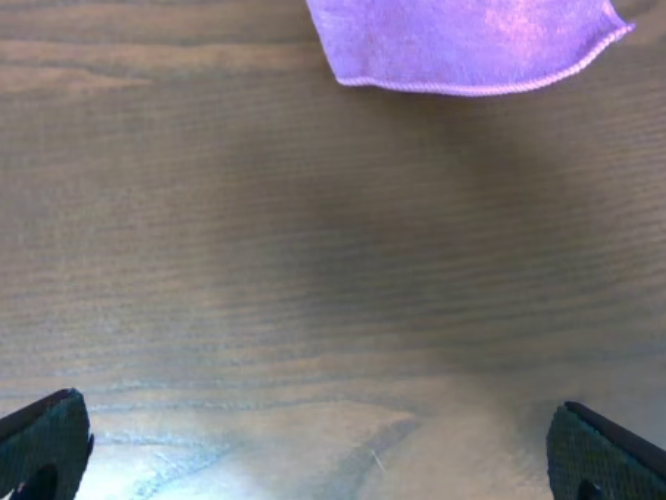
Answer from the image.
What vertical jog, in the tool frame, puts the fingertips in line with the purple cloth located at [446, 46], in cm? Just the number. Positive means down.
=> -7.1
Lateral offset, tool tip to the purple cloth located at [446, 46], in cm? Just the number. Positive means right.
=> +6.2
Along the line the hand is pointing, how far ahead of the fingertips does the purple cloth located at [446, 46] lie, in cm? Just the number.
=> 18.4
